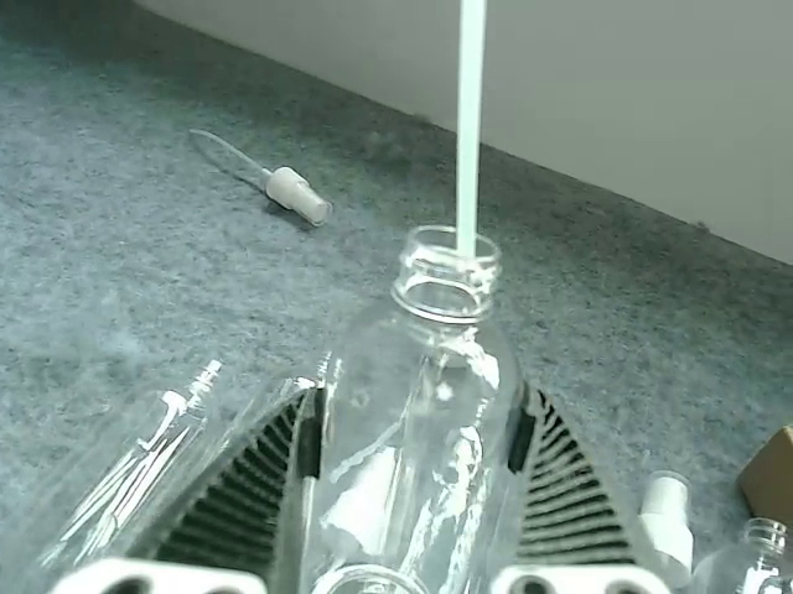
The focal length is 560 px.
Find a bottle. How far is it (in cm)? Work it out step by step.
Position in the image: (409, 489)
Opposite edges: (325, 404), (513, 425)
Size in the image = sqrt((513 - 325)^2 + (425 - 404)^2) = 189 px
Actual size: about 4.1 cm
Depth = focal length * actual size / size in the image = 560 * 4.1 / 189 = 12.1 cm
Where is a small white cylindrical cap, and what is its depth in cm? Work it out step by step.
Position in the image: (288, 188)
Opposite edges: (272, 176), (325, 218)
Size in the image = sqrt((325 - 272)^2 + (218 - 176)^2) = 68 px
Actual size: about 4.3 cm
Depth = focal length * actual size / size in the image = 560 * 4.3 / 68 = 35.4 cm
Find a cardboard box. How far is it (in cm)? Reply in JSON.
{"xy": [766, 477], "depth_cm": 23.7}
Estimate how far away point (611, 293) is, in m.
0.350
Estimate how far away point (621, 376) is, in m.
0.297
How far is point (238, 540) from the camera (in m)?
0.084
